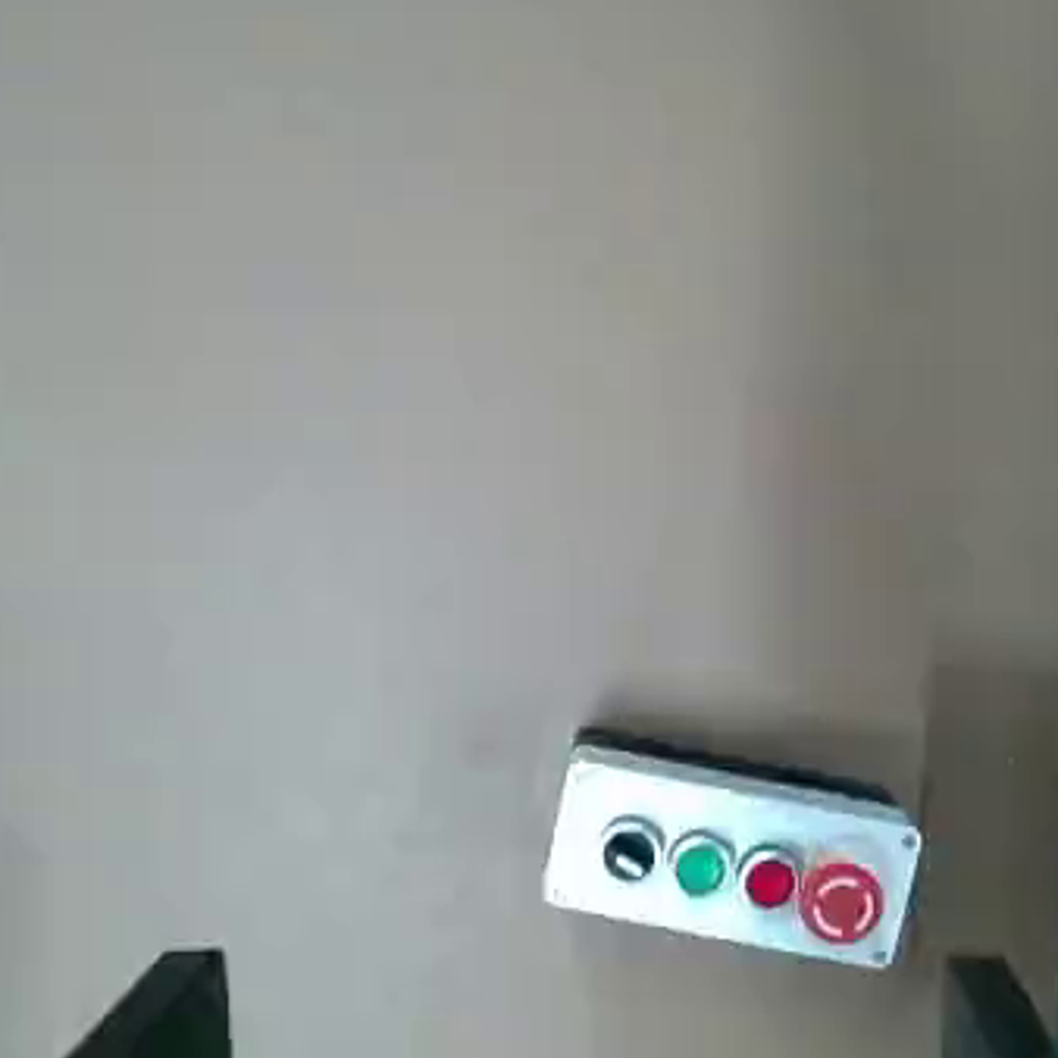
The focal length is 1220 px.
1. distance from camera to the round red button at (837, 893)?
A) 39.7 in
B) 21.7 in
B
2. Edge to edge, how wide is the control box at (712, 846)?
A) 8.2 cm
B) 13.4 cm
A
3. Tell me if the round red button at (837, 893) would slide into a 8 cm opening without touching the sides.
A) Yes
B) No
A
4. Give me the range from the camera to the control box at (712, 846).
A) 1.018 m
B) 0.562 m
B
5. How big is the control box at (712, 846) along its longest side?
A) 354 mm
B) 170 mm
B
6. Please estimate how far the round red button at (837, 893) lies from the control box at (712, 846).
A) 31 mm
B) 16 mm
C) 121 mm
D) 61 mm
D
